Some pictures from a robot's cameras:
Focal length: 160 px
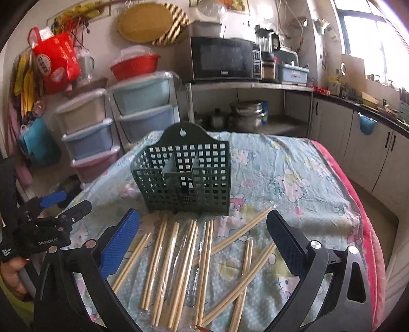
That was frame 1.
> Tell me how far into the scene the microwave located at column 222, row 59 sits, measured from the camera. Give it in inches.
27.9 inches
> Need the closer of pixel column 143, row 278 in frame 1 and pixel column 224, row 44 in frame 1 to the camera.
Pixel column 143, row 278 in frame 1
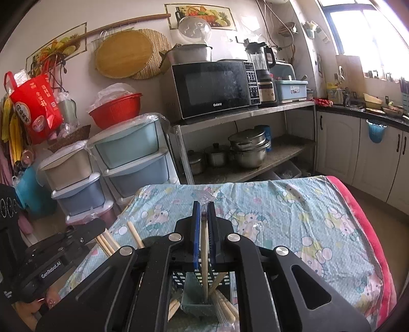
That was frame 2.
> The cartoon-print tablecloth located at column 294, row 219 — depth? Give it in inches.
13.2 inches
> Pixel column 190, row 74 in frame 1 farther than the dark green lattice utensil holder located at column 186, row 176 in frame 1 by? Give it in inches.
18.1 inches
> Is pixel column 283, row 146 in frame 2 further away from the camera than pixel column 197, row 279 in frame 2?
Yes
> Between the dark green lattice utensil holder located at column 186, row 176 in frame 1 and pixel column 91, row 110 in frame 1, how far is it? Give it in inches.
28.5 inches
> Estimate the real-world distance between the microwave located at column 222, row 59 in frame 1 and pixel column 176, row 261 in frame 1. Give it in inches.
35.8 inches
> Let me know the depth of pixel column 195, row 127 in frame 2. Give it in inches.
26.2 inches
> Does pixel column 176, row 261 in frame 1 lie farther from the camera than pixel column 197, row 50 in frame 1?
No
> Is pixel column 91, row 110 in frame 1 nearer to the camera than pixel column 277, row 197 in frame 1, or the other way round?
Pixel column 277, row 197 in frame 1
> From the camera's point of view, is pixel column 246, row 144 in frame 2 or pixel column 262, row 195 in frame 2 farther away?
Pixel column 246, row 144 in frame 2
